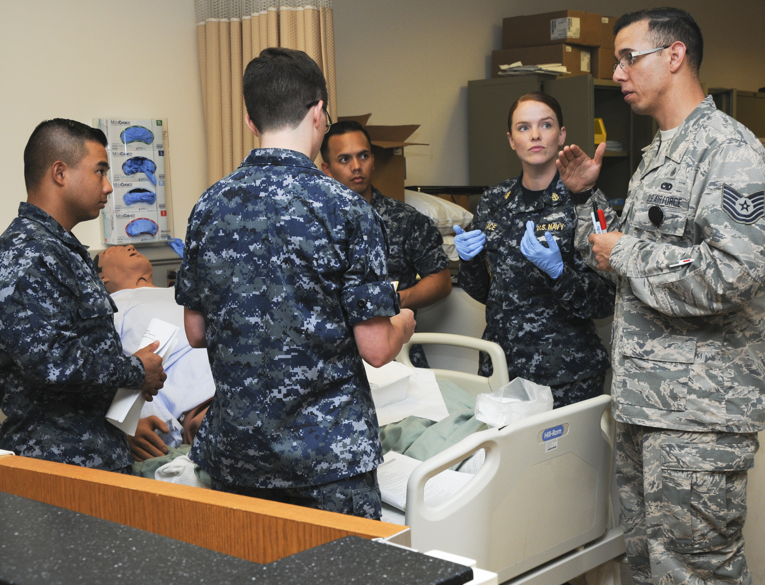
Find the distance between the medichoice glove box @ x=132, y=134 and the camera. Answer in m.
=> approx. 4.23 m
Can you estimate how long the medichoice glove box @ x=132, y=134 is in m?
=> approx. 0.24 m
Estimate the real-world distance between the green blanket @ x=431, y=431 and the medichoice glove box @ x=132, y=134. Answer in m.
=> approx. 1.87 m
